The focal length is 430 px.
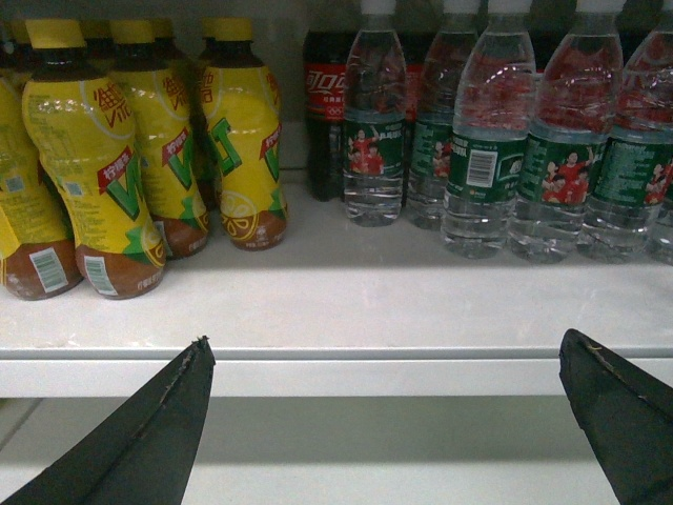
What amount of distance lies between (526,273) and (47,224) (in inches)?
16.13

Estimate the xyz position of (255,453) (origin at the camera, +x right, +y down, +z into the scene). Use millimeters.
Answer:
(-113, 231, 511)

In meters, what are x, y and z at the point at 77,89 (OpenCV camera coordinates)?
(-0.176, -0.113, 0.273)

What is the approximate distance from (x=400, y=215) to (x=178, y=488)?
0.438 meters

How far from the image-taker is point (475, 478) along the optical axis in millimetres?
485

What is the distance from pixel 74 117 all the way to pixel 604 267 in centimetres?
44.9

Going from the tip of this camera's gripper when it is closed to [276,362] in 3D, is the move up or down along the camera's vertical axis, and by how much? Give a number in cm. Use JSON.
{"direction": "down", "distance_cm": 4.8}

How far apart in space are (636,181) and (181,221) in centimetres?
40.2

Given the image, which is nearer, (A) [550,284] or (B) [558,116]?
(B) [558,116]

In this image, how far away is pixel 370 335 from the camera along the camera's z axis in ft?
1.052

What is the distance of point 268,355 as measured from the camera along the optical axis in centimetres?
30.9

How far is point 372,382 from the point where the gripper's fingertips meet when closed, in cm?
21.8

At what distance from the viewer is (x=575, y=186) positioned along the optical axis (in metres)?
0.359

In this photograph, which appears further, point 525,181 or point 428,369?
point 525,181

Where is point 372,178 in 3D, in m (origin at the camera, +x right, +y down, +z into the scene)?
(0.025, -0.089, 0.441)

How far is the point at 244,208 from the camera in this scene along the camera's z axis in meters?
0.395

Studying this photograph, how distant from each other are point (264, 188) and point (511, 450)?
1.386ft

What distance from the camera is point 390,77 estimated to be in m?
0.398

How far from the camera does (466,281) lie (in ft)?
1.254

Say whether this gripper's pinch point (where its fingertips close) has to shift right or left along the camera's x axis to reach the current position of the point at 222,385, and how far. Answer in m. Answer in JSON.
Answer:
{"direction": "left", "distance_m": 0.100}

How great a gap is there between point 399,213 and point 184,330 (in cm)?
26.5

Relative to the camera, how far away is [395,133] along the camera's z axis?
423 mm

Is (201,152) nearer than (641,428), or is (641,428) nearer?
(641,428)

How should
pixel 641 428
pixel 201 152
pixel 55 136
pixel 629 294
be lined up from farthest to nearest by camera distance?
pixel 201 152
pixel 629 294
pixel 55 136
pixel 641 428

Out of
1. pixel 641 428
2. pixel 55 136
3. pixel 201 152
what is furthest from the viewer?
pixel 201 152

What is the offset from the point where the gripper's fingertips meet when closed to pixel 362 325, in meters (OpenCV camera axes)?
(0.002, 0.026, 0.229)

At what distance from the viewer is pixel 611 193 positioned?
0.374 meters
